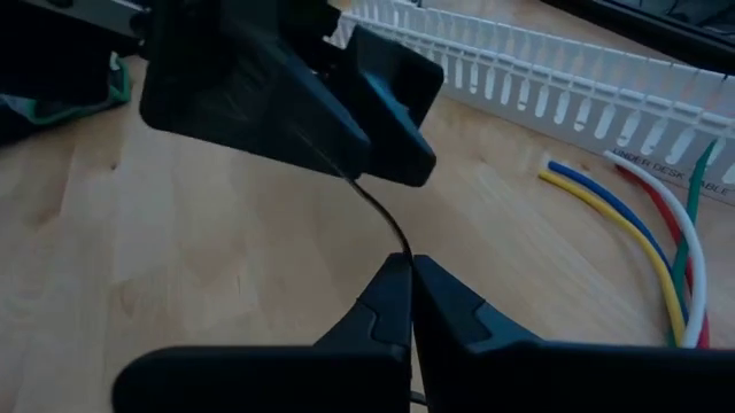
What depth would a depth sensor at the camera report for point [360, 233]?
About 9.6in
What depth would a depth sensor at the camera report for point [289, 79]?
About 4.6in
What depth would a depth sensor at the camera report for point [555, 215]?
About 9.3in
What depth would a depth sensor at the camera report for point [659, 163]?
About 9.4in
